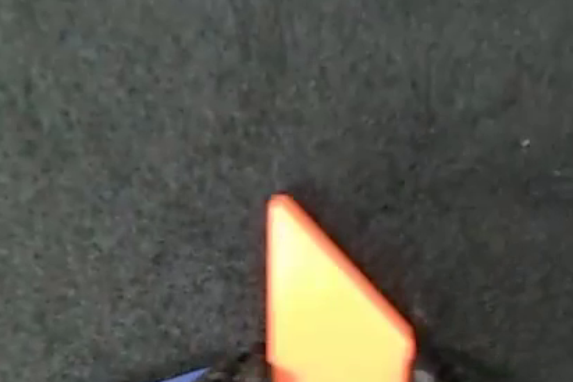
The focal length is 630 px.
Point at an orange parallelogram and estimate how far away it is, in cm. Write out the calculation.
Location: (333, 332)
Edges: (273, 377), (410, 377)
Size in pixels = 410 − 273 = 137 px
Physical size ≈ 2.6 cm
Depth = focal length × physical size / size in pixels = 630 × 2.6 / 137 = 12.0 cm
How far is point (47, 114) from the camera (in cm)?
10.8
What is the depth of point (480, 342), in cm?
12.0
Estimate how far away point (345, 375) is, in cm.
12.0
